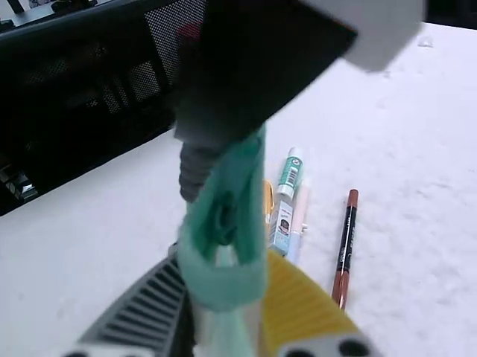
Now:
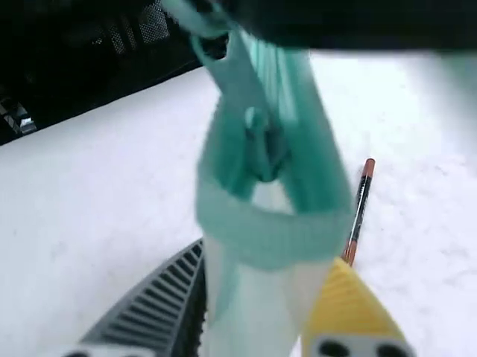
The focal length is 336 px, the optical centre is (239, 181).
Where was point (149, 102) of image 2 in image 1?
[142, 158]
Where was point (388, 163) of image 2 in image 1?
[371, 193]
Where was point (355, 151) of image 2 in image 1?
[339, 184]
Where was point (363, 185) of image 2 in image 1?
[349, 216]
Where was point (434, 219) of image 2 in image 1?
[421, 241]
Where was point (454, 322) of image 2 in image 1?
[451, 341]
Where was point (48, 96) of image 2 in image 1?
[47, 161]
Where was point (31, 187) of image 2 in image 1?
[34, 251]
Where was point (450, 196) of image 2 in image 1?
[433, 218]
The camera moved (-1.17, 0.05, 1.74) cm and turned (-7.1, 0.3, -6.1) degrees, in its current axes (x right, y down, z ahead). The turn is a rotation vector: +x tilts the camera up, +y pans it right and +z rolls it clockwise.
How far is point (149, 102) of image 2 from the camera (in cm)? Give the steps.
Match in image 1: (142, 158)
Lens distortion: small
Corrected for the turn = (142, 158) rotated by (7.1, -0.3, 6.1) degrees = (144, 105)
Parallax in x = 144 − 149 = -5 px, too small to triangulate
Estimated depth ≈ 46.8 cm
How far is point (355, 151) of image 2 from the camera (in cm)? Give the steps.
Match in image 1: (339, 184)
Lens distortion: small
Corrected for the turn = (339, 184) rotated by (7.1, -0.3, 6.1) degrees = (339, 153)
Parallax in x = 339 − 355 = -16 px
Pixels from centre = 339 − 239 = 100 px
Depth = (focal length × move right − pixels from centre × move ahead) / parallax = (336 × (-1.17) − 100 × 1.74) / (-16) = (-393.12 − 174) / (-16) = -567.12 / (-16) = 35.4 cm
